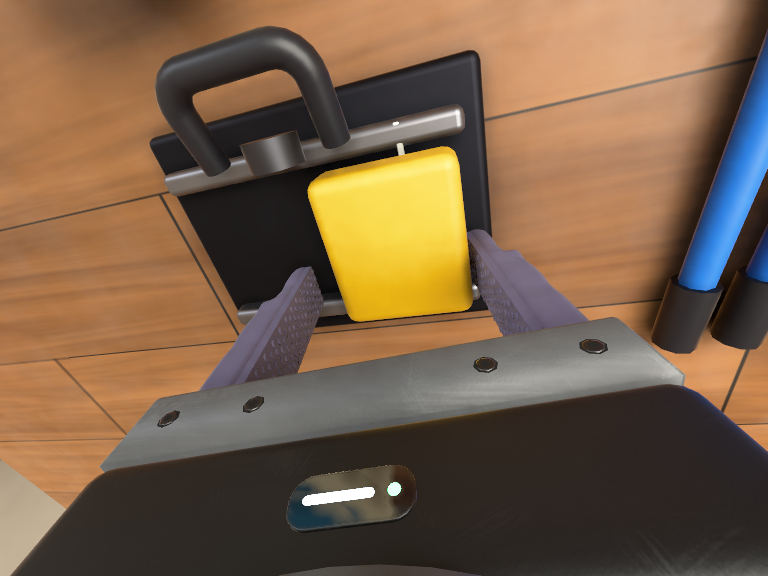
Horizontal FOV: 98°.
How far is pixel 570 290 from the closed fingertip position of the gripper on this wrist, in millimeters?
114

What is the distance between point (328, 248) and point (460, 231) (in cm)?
5.9

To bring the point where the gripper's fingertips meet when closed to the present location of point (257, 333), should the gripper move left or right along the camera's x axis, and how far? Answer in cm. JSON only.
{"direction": "left", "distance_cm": 5.1}

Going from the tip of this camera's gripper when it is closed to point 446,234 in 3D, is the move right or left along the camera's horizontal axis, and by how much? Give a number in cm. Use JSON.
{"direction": "right", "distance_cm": 2.3}

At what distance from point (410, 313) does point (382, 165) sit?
0.07 m

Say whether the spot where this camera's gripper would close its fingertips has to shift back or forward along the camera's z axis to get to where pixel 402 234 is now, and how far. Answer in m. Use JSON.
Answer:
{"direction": "back", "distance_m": 0.042}

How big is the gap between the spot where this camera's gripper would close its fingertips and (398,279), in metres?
0.03

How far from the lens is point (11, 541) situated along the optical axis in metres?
1.23

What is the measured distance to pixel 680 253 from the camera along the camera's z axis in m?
0.18

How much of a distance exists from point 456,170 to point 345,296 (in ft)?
0.26

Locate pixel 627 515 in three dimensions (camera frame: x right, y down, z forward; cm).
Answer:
(2.8, 2.6, 3.8)

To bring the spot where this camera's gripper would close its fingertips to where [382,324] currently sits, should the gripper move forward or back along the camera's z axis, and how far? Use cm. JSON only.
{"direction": "forward", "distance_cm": 5.4}

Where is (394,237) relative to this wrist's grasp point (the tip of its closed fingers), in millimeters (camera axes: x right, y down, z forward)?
(1, -12, -41)

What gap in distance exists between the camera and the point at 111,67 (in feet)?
0.57

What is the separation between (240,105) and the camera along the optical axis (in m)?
0.17

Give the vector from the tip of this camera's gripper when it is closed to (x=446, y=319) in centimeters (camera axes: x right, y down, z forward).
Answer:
(4.0, 3.2, 4.4)

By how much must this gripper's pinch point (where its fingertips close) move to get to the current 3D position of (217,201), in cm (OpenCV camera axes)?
(-10.1, -4.0, 1.0)

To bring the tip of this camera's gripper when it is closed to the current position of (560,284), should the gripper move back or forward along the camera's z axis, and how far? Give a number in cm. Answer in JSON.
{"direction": "forward", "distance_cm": 1.9}

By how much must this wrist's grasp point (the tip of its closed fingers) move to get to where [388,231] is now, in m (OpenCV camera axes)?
(-0.002, -0.014, -0.042)

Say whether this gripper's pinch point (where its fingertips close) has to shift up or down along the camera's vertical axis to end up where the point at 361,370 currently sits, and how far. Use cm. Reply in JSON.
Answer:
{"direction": "down", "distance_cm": 2.9}
